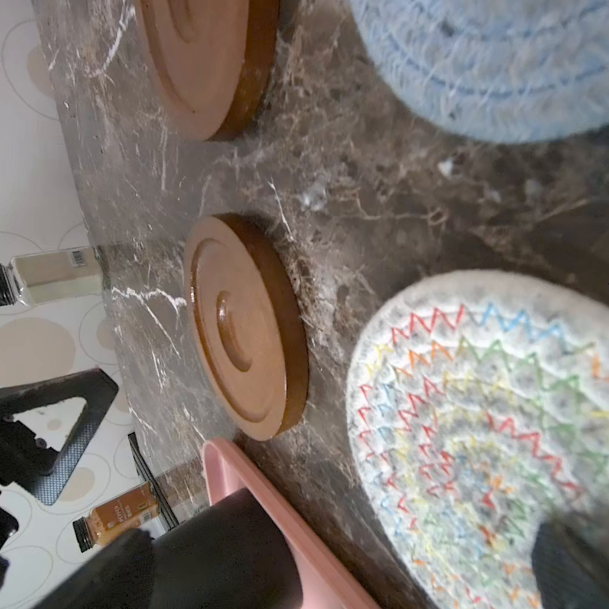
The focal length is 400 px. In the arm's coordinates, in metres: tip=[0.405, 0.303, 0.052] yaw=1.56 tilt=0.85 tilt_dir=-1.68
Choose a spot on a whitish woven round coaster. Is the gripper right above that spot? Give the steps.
Whitish woven round coaster: pixel (526, 410)
Going straight down, the gripper lands at: (434, 477)
Error right in the image ~ 0.022 m
Error up in the image ~ 0.032 m
Image right, in the arm's axes = (cos(yaw), sin(yaw)) = (cos(1.56), sin(1.56)) = (0.011, 1.000)
Image up, in the arm's axes = (-sin(yaw), cos(yaw)) = (-1.000, 0.011)
Move = error right * image right + error up * image up = 0.022 * (0.011, 1.000) + 0.032 * (-1.000, 0.011) = (-0.032, 0.022) m
Target = tip + move = (0.405, 0.303) + (-0.032, 0.022) = (0.373, 0.325) m
Length of the move = sqrt((-0.032)**2 + 0.022**2) = 0.039 m
Lined up (within 0.02 m)? 0.039 >= 0.02, so no
